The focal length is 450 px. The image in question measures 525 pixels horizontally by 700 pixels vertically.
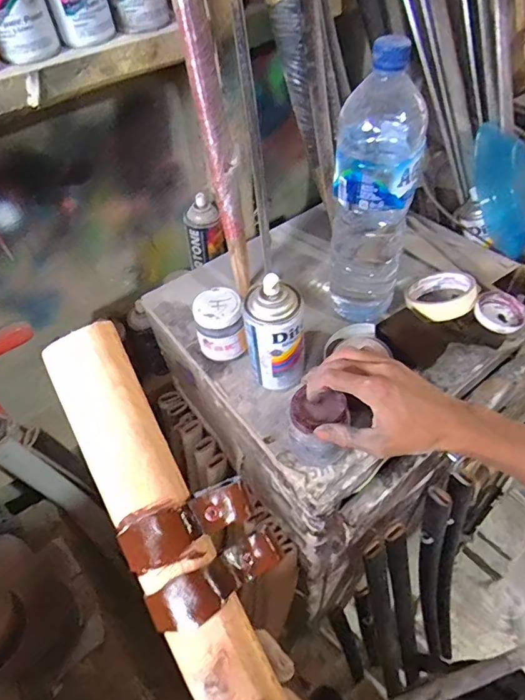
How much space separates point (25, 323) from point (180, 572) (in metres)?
0.67

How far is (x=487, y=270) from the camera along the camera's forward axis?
671 mm

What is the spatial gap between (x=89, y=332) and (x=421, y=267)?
1.828ft

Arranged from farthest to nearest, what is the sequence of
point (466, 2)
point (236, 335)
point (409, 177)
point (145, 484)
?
point (466, 2) → point (236, 335) → point (409, 177) → point (145, 484)

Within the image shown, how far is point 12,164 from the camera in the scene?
595 mm

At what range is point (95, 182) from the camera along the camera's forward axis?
66.9 centimetres

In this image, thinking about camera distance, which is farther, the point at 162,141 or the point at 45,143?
the point at 162,141

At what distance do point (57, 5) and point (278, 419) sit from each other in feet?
1.65

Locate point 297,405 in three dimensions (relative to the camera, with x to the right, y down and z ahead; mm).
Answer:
(35, 55, 449)

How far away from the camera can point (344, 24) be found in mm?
637

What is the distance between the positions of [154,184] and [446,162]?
48.8cm

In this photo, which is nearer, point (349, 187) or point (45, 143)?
point (349, 187)

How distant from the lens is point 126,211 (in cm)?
73.0

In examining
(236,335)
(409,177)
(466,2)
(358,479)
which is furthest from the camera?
(466,2)

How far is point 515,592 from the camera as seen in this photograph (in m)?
1.29

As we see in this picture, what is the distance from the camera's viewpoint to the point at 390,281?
1.961 feet

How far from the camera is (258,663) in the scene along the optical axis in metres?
0.22

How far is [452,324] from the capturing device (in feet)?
1.89

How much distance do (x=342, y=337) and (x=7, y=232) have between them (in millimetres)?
501

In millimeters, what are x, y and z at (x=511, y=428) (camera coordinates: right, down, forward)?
(219, 69, 396)

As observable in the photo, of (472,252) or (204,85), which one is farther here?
(472,252)

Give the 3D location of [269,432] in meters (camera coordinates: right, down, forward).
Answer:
(0.009, 0.095, 0.523)

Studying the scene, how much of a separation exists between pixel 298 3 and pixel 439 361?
0.45m
